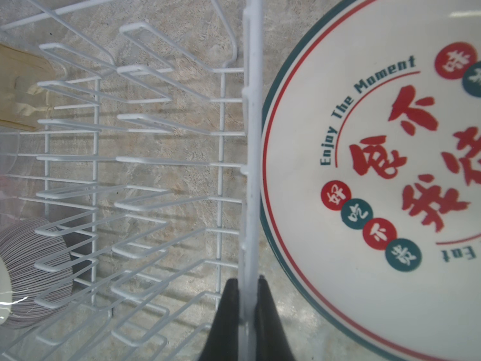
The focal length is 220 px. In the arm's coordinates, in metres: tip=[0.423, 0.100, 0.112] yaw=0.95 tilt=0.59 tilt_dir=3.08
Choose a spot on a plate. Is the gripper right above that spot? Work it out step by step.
Plate: pixel (422, 175)
Where the gripper would land: (269, 251)
Error right in the image ≈ 0.088 m
Error up in the image ≈ 0.047 m
Image right, in the arm's axes = (cos(yaw), sin(yaw)) = (cos(0.95), sin(0.95)) = (0.582, 0.813)
Image up, in the arm's axes = (-sin(yaw), cos(yaw)) = (-0.813, 0.582)
Move = error right * image right + error up * image up = 0.088 * (0.582, 0.813) + 0.047 * (-0.813, 0.582) = (0.013, 0.099) m
New position = tip + move = (0.423, 0.100) + (0.013, 0.099) = (0.436, 0.199) m
Distance to move = sqrt(0.013^2 + 0.099^2) = 0.100 m
Lined up (within 0.02 m)? 0.100 >= 0.02, so no
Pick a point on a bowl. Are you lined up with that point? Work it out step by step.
Bowl: pixel (29, 259)
Where the gripper would land: (269, 251)
Error right in the image ≈ -0.232 m
Error up in the image ≈ -0.030 m
Image right, in the arm's axes = (cos(yaw), sin(yaw)) = (cos(0.95), sin(0.95)) = (0.582, 0.813)
Image up, in the arm's axes = (-sin(yaw), cos(yaw)) = (-0.813, 0.582)
Move = error right * image right + error up * image up = -0.232 * (0.582, 0.813) + (-0.030) * (-0.813, 0.582) = (-0.111, -0.206) m
New position = tip + move = (0.423, 0.100) + (-0.111, -0.206) = (0.312, -0.106) m
Distance to move = sqrt((-0.111)^2 + (-0.206)^2) = 0.234 m
Lined up (within 0.02 m)? 0.234 >= 0.02, so no
